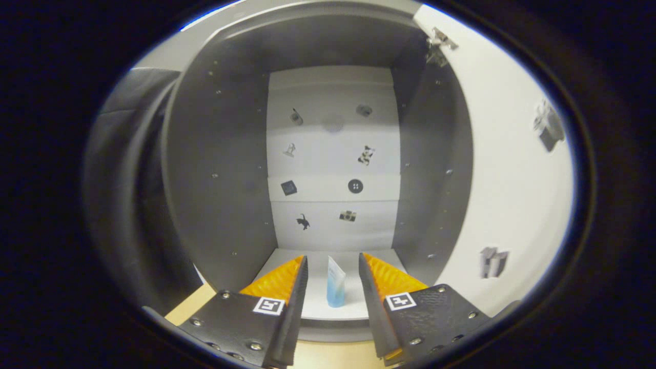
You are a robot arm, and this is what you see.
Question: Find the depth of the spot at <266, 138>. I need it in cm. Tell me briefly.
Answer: Roughly 43.8 centimeters.

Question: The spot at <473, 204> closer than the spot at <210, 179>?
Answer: yes

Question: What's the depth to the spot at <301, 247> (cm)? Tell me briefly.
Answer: About 48.9 centimeters from the camera.

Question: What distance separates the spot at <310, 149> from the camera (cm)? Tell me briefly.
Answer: About 44.2 centimeters from the camera.

